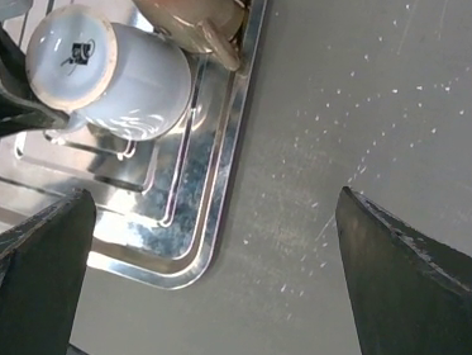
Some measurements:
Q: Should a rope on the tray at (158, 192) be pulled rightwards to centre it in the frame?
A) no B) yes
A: B)
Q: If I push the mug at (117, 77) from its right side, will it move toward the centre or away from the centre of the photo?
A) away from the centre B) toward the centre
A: A)
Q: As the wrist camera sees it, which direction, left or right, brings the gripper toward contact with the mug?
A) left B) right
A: A)
